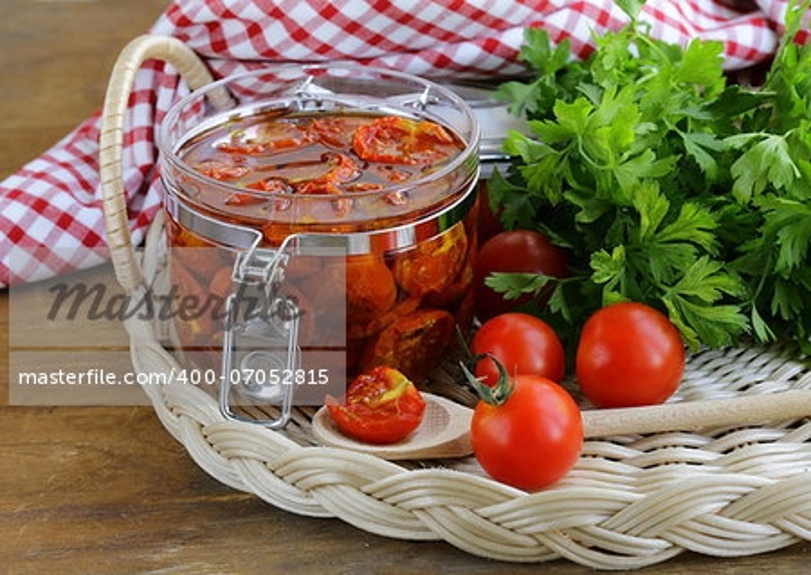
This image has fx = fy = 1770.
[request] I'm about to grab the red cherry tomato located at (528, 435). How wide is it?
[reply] 3.4 cm
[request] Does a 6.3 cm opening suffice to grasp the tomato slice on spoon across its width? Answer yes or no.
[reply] yes
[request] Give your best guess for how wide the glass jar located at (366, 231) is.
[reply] 11.2 cm
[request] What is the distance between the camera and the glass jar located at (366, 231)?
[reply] 57.5 cm
